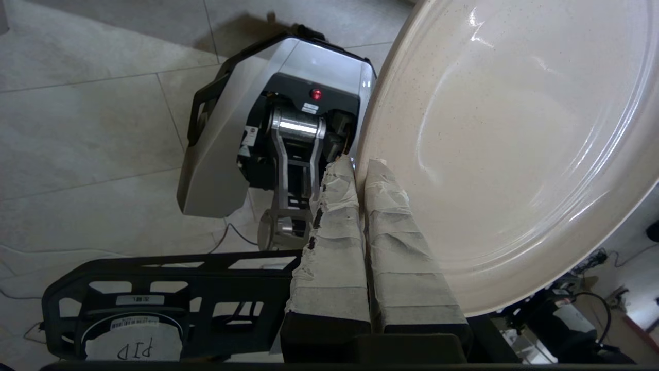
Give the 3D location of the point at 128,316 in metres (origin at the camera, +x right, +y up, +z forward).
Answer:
(-0.183, -0.116, 0.302)

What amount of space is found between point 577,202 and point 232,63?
813mm

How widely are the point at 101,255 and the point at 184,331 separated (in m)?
1.228

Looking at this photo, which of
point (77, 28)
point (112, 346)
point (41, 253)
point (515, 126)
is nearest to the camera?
point (515, 126)

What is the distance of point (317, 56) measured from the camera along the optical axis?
84.4 centimetres

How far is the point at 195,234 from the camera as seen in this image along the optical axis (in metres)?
1.375

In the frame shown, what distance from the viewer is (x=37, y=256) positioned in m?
1.233

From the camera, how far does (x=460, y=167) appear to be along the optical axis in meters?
0.158

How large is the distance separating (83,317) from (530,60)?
381 millimetres

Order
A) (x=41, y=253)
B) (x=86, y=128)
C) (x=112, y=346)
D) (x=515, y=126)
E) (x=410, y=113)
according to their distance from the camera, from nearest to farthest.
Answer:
(x=410, y=113)
(x=515, y=126)
(x=112, y=346)
(x=86, y=128)
(x=41, y=253)

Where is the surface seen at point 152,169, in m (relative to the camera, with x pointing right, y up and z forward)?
(-0.615, 0.068, 1.157)

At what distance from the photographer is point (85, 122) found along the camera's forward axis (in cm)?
101.2

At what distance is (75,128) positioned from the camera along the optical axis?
101.4cm

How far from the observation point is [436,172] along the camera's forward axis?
0.500 feet

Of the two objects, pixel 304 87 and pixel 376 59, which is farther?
pixel 376 59

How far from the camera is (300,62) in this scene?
0.834 metres

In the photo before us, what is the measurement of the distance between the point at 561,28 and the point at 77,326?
409 mm

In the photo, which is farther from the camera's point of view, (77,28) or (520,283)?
(77,28)

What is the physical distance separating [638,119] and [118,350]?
1.304ft

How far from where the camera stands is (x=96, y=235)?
1.249 metres

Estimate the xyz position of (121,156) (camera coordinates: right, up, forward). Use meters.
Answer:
(-0.689, 0.107, 1.102)

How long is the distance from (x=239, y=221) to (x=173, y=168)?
0.350m

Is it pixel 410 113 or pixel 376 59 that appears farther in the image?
pixel 376 59
